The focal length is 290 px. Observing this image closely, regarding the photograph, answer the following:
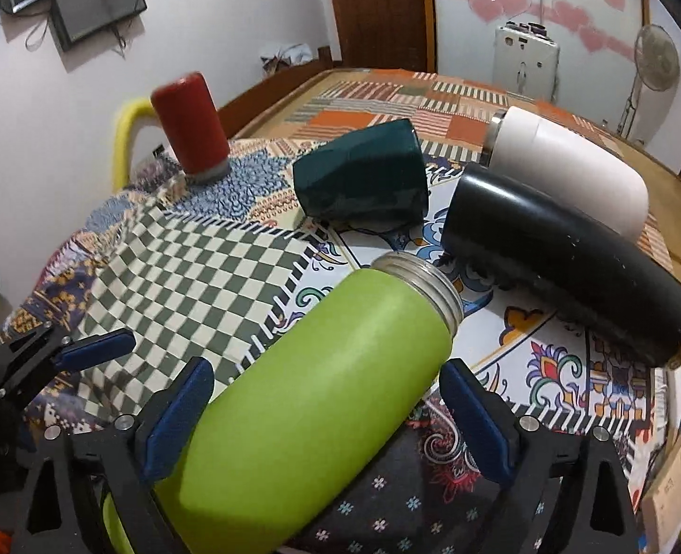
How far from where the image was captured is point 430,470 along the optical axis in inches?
4.37

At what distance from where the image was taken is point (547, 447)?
0.173ft

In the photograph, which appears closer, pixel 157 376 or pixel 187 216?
pixel 157 376

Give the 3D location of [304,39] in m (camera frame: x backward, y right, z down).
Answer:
(-1.729, -0.251, -1.879)

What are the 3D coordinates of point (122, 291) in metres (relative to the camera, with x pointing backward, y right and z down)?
(-0.205, -0.191, 0.012)

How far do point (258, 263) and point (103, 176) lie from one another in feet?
3.803

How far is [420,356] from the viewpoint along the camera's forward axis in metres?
0.106

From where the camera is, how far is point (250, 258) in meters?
0.208

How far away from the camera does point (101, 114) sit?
714 mm

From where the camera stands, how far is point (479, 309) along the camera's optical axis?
16.2 cm

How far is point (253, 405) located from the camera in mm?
88

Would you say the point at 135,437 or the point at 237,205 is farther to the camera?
the point at 237,205

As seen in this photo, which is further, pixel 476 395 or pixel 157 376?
pixel 157 376

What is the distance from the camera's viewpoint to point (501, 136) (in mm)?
161

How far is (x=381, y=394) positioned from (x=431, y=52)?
210.1 centimetres

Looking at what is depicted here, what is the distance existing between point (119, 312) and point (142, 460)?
0.643ft

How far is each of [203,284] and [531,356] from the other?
22.5 cm

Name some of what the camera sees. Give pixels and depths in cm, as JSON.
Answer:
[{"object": "black flask", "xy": [564, 273], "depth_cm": 12.2}, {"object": "green cup", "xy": [305, 424], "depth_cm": 8.6}, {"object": "teal cup", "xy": [366, 179], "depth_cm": 17.3}]
